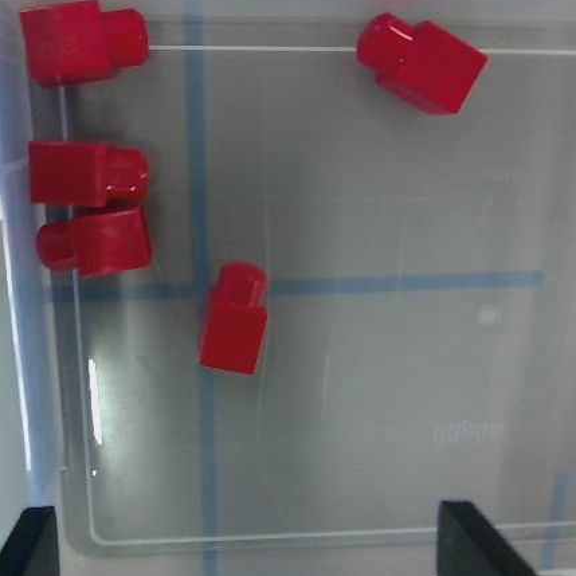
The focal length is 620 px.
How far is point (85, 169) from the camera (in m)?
0.30
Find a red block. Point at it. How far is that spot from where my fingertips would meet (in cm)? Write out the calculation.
Where the fingertips would meet: pixel (243, 517), depth ≈ 16.0 cm
Red block: pixel (423, 63), depth ≈ 30.1 cm
Ahead = object depth − fingertip depth = 30.1 − 16.0 = 14.1 cm
Right of the fingertips ≈ 9.8 cm
Down from the fingertips ≈ -16.9 cm
Total distance = √(ahead² + right² + down²) = √(14.1² + 9.8² + (-16.9)²) = 24.1 cm
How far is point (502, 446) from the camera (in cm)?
40.3
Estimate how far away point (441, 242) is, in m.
0.36
